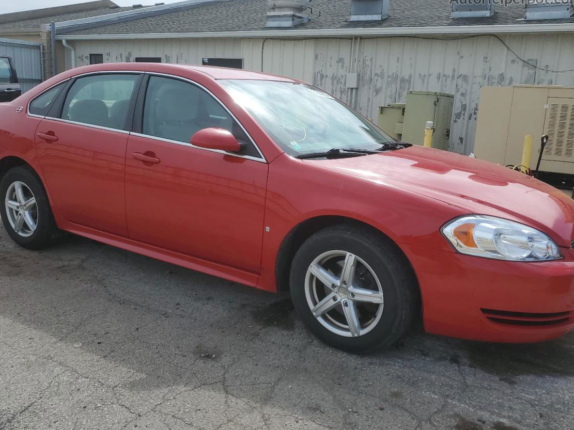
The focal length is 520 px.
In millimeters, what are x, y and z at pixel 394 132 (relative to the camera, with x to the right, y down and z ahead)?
(1948, -1483, 9398)

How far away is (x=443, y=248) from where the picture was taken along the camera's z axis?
2466 mm

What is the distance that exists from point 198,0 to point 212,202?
49.7ft

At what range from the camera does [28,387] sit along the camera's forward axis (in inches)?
96.3

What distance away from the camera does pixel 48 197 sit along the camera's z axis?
4058mm

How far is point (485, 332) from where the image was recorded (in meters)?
2.52

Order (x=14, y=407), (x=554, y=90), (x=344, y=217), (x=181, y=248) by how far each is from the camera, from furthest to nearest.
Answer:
(x=554, y=90) → (x=181, y=248) → (x=344, y=217) → (x=14, y=407)

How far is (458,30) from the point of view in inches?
380

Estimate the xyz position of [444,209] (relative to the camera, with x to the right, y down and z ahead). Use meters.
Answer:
(0.76, -0.03, 2.50)

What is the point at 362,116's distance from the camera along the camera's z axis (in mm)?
4115

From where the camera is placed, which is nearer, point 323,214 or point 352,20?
point 323,214

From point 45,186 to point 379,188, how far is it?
2733mm

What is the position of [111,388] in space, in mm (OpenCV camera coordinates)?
(-819, 813, 2456)

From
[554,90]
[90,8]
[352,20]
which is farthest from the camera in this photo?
[90,8]

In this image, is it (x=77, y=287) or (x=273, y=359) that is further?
(x=77, y=287)

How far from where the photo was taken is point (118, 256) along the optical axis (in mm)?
4333

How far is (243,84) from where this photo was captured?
3.49 meters

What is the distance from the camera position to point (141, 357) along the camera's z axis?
2750mm

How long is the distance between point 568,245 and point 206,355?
191 centimetres

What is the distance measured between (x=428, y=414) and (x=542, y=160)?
6.32 metres

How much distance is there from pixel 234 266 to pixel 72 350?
1.00 meters

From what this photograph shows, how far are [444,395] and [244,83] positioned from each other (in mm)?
2278

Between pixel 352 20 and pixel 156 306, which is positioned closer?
pixel 156 306
